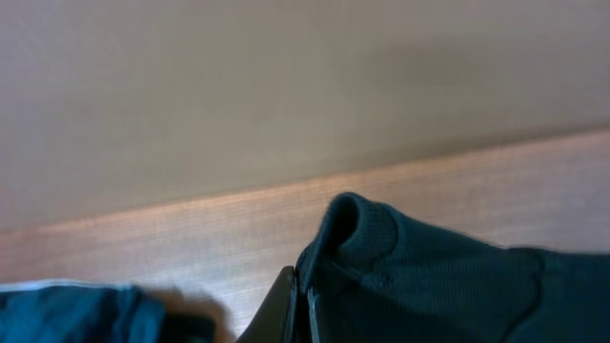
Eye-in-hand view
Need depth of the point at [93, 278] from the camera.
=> It's roughly 35.5cm from the lens.
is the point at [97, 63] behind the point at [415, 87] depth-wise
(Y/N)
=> N
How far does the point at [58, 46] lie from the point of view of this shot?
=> Approximately 19.1cm.
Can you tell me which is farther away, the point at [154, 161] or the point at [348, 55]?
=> That would be the point at [154, 161].
